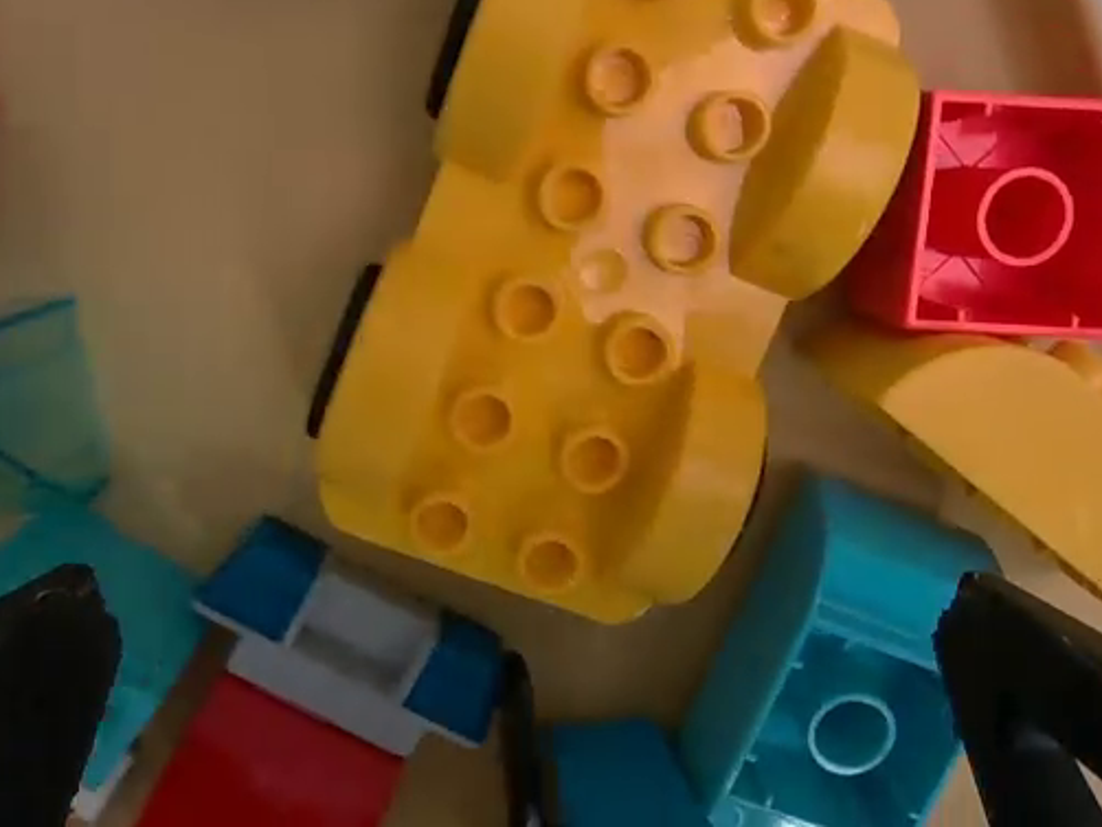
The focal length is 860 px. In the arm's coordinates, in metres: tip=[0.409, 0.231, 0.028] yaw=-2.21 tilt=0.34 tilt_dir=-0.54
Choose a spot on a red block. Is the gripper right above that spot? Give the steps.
Red block: at (1028, 224)
Where the gripper would land: (529, 537)
Offset right in the image ≈ 0.071 m
Offset up in the image ≈ 0.042 m
Image right, in the arm's axes = (cos(yaw), sin(yaw)) = (cos(-2.21), sin(-2.21)) = (-0.597, -0.803)
Image up, in the arm's axes = (-sin(yaw), cos(yaw)) = (0.803, -0.597)
Move = offset right * image right + offset up * image up = 0.071 * (-0.597, -0.803) + 0.042 * (0.803, -0.597) = (-0.009, -0.082) m
Target = tip + move = (0.409, 0.231) + (-0.009, -0.082) = (0.400, 0.149) m
Length of the move = sqrt((-0.009)^2 + (-0.082)^2) = 0.082 m
Lined up (within 0.02 m)? 0.082 >= 0.02, so no
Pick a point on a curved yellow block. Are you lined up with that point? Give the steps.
Curved yellow block: at (1050, 457)
Where the gripper would land: (529, 537)
Offset right in the image ≈ 0.068 m
Offset up in the image ≈ 0.013 m
Image right, in the arm's axes = (cos(yaw), sin(yaw)) = (cos(-2.21), sin(-2.21)) = (-0.597, -0.803)
Image up, in the arm's axes = (-sin(yaw), cos(yaw)) = (0.803, -0.597)
Move = offset right * image right + offset up * image up = 0.068 * (-0.597, -0.803) + 0.013 * (0.803, -0.597) = (-0.030, -0.062) m
Target = tip + move = (0.409, 0.231) + (-0.030, -0.062) = (0.379, 0.169) m
Length of the move = sqrt((-0.030)^2 + (-0.062)^2) = 0.069 m
Lined up (within 0.02 m)? 0.069 >= 0.02, so no
